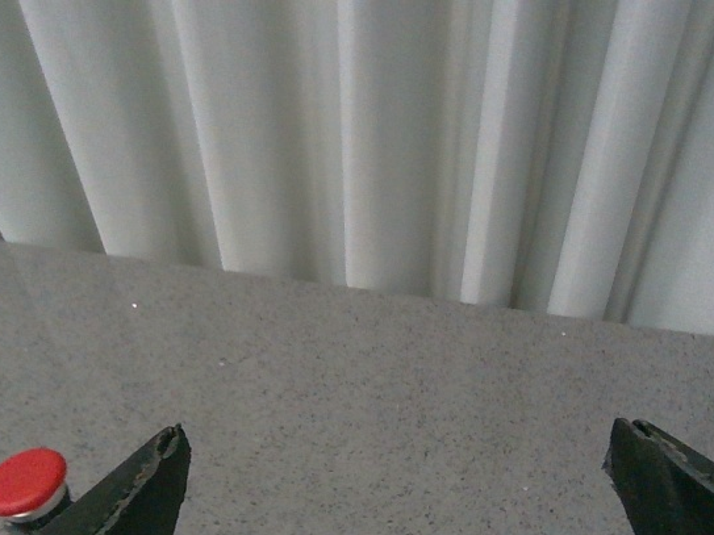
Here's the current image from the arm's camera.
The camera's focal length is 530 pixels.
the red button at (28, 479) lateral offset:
Left: 16.1 centimetres.
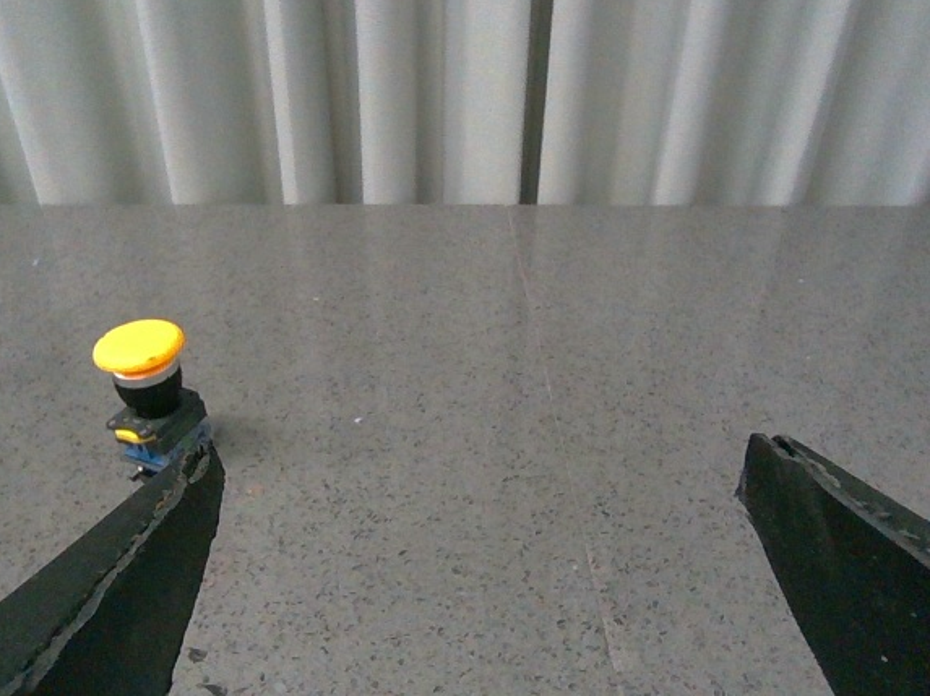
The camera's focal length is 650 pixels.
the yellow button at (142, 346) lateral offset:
Left: 12.9 centimetres.
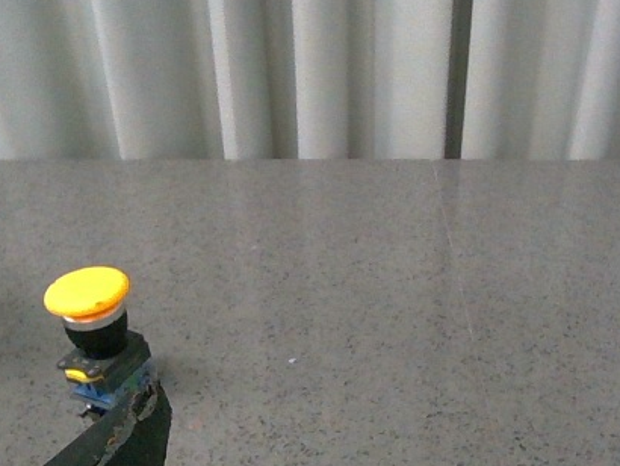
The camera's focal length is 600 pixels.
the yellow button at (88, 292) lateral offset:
Left: 13.2 centimetres.
